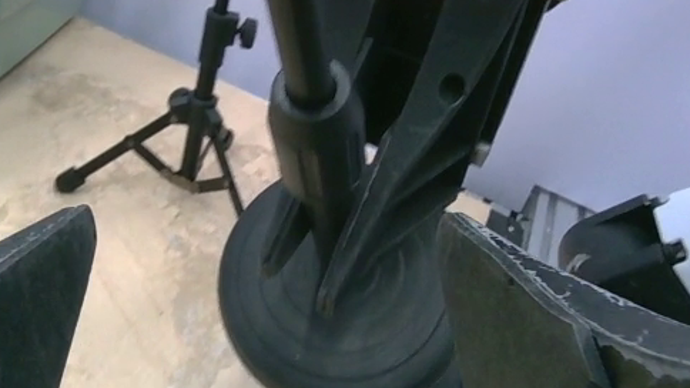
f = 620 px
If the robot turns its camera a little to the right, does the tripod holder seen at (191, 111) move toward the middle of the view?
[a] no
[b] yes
[a] no
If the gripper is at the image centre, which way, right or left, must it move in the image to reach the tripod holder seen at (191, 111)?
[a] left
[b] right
[a] left
